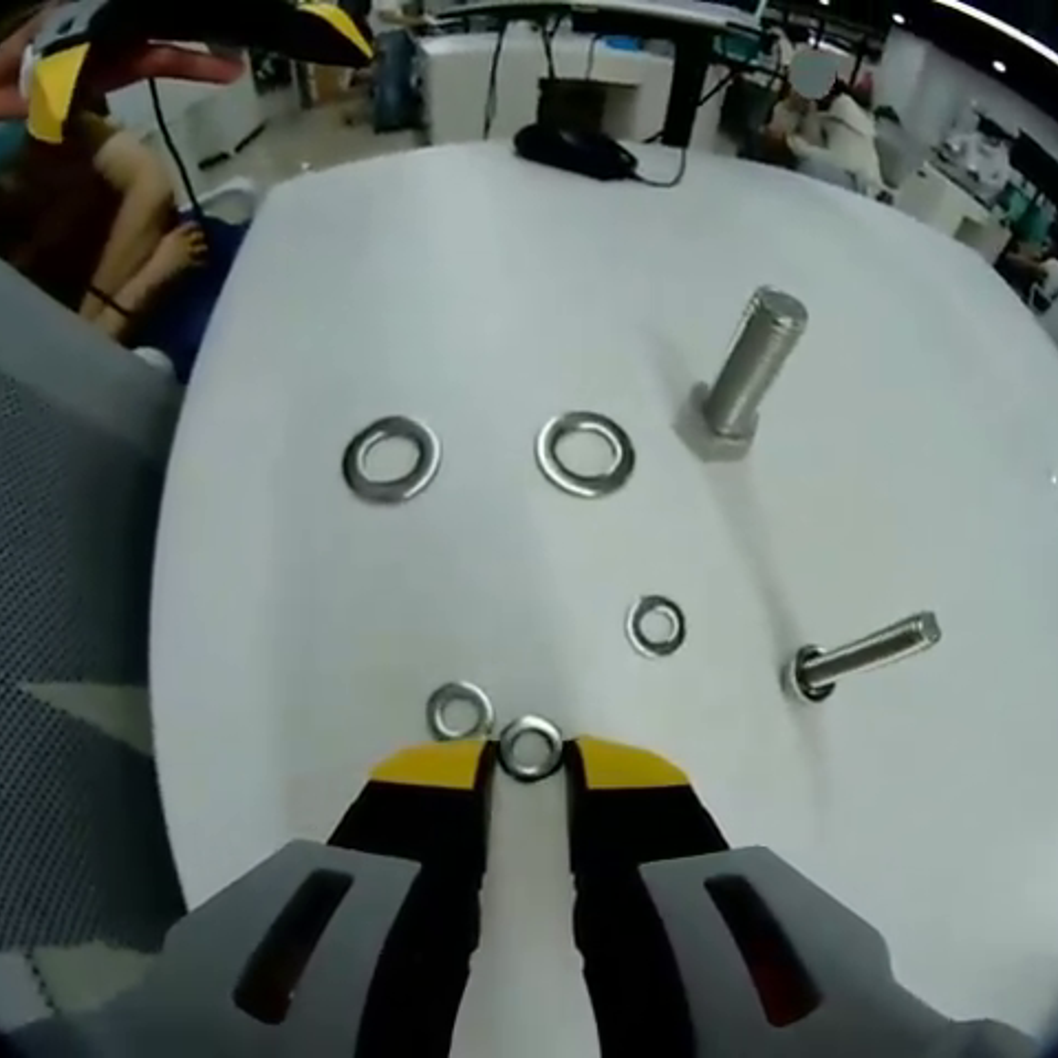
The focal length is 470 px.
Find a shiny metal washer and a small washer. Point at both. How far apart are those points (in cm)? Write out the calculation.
Shiny metal washer: at (567, 424), depth ≈ 17.0 cm
Small washer: at (527, 726), depth ≈ 12.5 cm
Difference across the image ≈ 9.7 cm
Depth difference = 17.0 - 12.5 = 4.5 cm
Total distance = √(difference across the image² + depth difference²) = √(9.7² + 4.5²) = 10.7 cm
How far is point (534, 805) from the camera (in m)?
0.116
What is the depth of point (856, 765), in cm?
11.3
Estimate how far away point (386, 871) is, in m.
0.054
